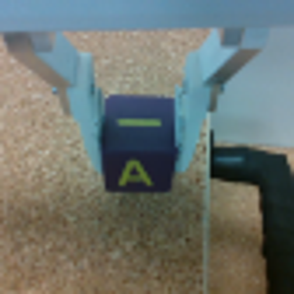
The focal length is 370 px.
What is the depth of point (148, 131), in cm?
19.5
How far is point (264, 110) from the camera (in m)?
0.506
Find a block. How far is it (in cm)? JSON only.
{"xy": [138, 152], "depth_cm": 18.9}
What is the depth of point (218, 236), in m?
0.439
